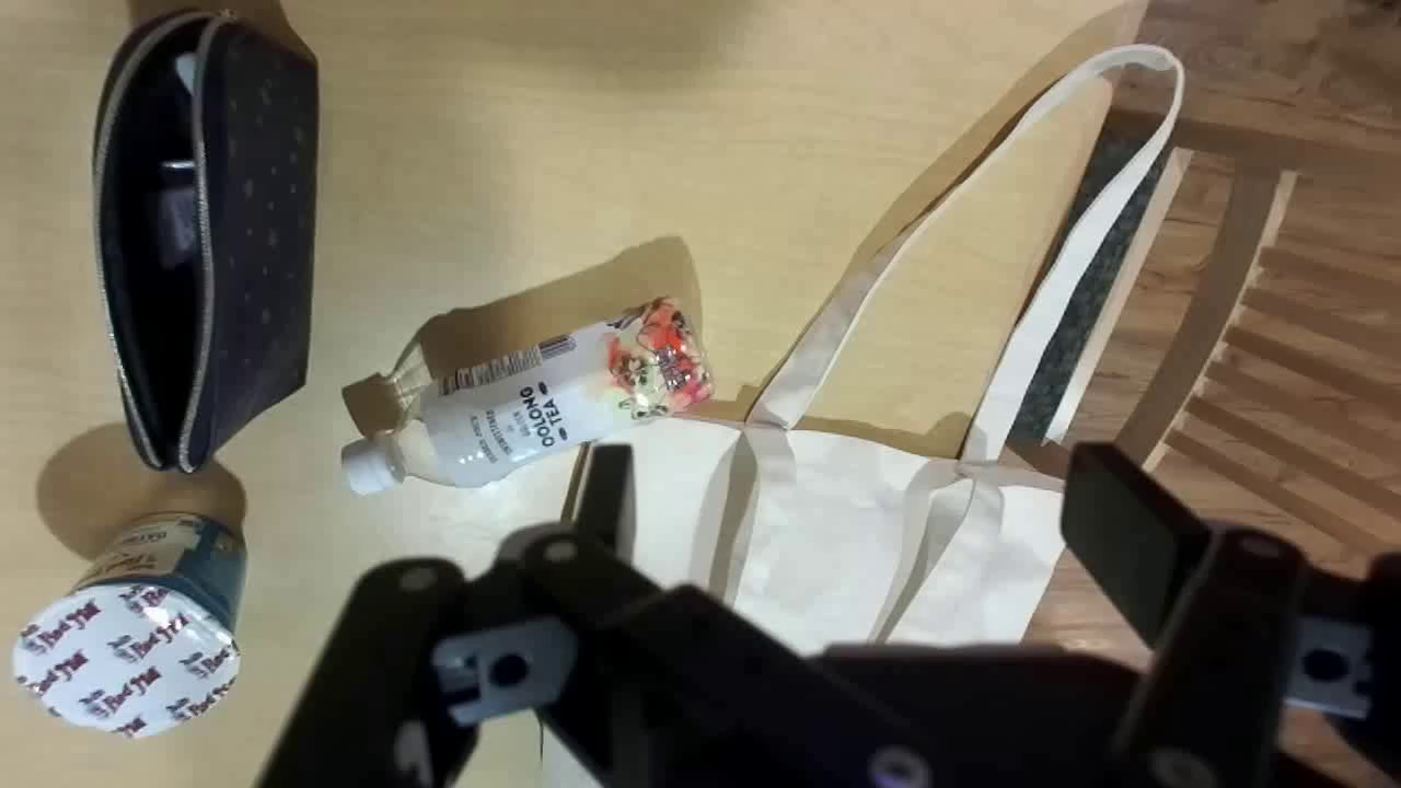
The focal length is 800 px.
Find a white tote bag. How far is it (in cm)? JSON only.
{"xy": [858, 540], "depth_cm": 57.8}
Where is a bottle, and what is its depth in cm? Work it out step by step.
Location: (610, 375)
Endpoints: (345, 474), (698, 342)
Apparent span = √((698 - 345)² + (474 - 342)²) = 377 px
Real span ≈ 20.6 cm
Distance from the camera = focal length × real span / apparent span = 800 × 20.6 / 377 = 43.7 cm
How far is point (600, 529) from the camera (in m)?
0.126
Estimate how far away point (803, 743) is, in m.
0.072
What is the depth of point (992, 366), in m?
0.578
